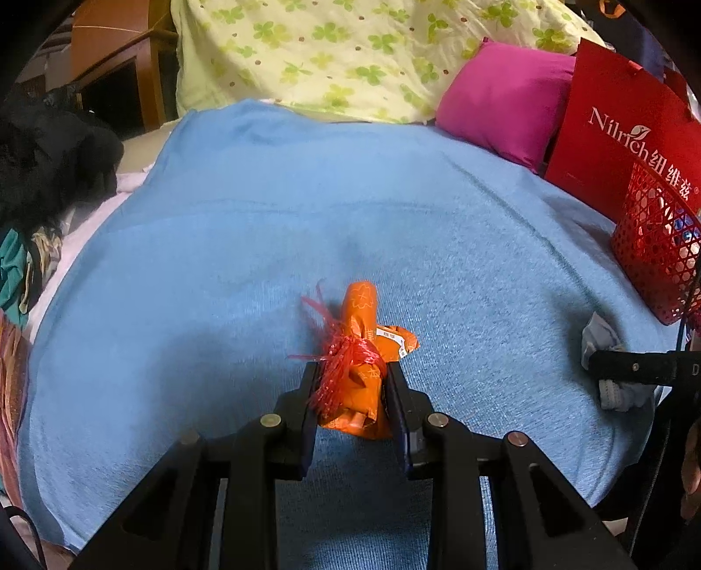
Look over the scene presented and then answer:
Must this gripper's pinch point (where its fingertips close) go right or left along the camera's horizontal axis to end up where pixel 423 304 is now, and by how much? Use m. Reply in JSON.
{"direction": "right", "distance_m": 0.045}

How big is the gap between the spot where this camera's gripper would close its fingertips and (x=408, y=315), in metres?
0.049

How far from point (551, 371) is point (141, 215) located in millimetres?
431

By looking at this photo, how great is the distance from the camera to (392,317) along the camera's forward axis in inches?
6.04

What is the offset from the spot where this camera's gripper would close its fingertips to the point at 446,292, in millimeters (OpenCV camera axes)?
(63, -40, 36)

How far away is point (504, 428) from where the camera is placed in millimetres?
105

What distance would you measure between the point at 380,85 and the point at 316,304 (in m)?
0.877

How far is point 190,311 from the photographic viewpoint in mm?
153

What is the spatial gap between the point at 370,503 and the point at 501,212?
279 mm

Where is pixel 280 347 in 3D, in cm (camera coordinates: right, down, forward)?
(-3.7, 2.4, 13.8)

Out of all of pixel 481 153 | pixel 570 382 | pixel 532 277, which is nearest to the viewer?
pixel 570 382

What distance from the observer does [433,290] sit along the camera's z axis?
16.8 centimetres

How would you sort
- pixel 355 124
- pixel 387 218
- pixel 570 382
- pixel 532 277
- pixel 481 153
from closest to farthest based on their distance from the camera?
1. pixel 570 382
2. pixel 532 277
3. pixel 387 218
4. pixel 481 153
5. pixel 355 124

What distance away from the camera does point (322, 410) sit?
8.5 cm

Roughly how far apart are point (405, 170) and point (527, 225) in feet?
0.543

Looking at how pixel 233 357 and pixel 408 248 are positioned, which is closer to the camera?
pixel 233 357

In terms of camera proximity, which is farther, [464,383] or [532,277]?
[532,277]

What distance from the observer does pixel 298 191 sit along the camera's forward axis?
26.8cm

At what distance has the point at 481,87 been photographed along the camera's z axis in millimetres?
405

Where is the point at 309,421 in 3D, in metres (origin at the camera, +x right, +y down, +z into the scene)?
(-0.013, 0.038, 0.079)

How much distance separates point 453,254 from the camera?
0.635 feet

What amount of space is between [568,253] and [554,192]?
0.763 ft

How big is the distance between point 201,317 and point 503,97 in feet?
2.055

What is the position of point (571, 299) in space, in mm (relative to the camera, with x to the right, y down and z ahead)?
(179, -1, 162)

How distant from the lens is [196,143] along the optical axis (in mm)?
405

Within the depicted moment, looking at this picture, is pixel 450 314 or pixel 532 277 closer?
pixel 450 314

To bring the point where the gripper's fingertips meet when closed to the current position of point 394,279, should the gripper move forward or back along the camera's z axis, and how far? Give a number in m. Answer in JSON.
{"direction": "forward", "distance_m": 0.045}
